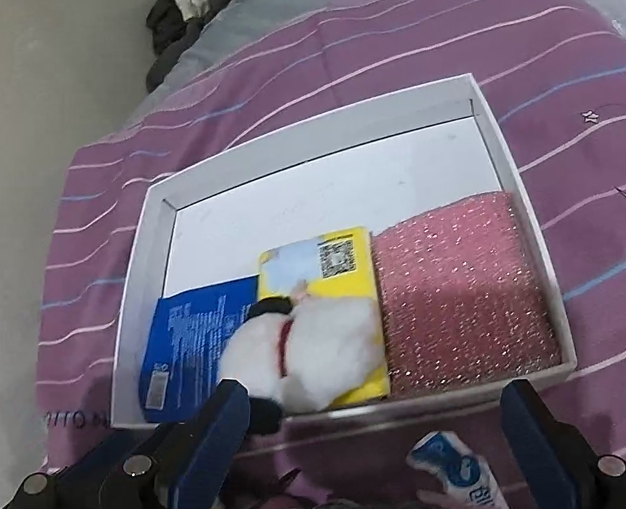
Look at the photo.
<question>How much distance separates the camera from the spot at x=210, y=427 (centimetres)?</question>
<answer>About 9 centimetres from the camera.</answer>
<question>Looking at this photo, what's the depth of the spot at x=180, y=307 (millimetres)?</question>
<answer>The camera is 277 millimetres from the spot at x=180, y=307.</answer>
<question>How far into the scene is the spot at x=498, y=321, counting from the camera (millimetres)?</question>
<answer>About 158 millimetres.</answer>
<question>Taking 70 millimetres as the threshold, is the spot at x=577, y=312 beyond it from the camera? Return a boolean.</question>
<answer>True</answer>
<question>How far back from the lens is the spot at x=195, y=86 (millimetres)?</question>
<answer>396 millimetres from the camera.</answer>
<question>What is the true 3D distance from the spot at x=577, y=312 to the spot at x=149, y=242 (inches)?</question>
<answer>Straight line: 12 inches.</answer>
